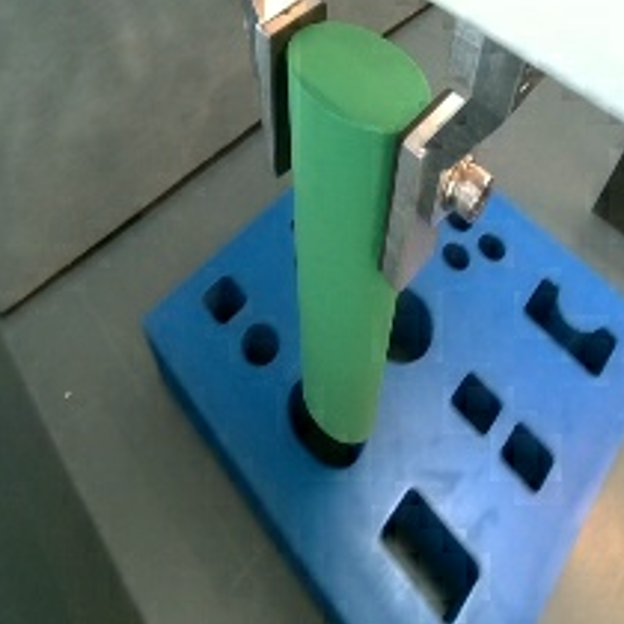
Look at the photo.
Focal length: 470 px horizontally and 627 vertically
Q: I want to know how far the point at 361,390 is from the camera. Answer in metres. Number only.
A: 0.196
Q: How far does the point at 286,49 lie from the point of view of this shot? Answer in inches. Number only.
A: 5.2
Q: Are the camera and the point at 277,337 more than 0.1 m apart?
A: yes
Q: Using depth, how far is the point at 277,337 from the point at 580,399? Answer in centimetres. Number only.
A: 17.6
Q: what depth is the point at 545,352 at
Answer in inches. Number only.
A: 10.9
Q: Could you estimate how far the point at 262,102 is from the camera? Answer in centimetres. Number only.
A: 14.3
